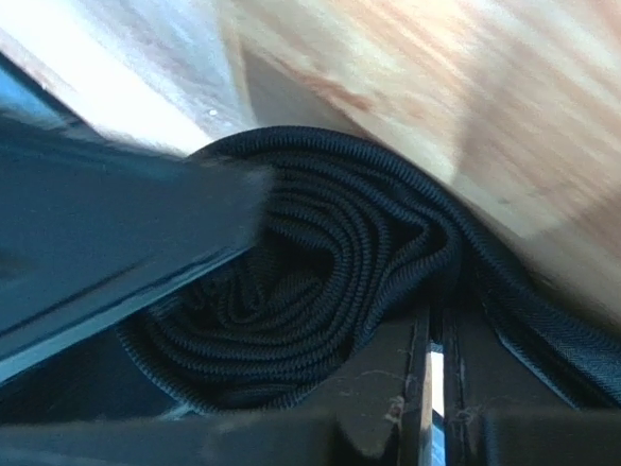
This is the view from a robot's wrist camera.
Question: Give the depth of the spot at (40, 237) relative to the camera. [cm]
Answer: 10 centimetres

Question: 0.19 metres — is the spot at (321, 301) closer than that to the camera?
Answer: yep

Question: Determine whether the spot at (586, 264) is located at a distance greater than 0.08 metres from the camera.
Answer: yep

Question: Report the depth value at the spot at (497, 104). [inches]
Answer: 3 inches

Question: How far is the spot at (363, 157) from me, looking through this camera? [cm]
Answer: 13 centimetres

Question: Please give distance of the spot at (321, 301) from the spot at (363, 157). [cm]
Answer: 3 centimetres

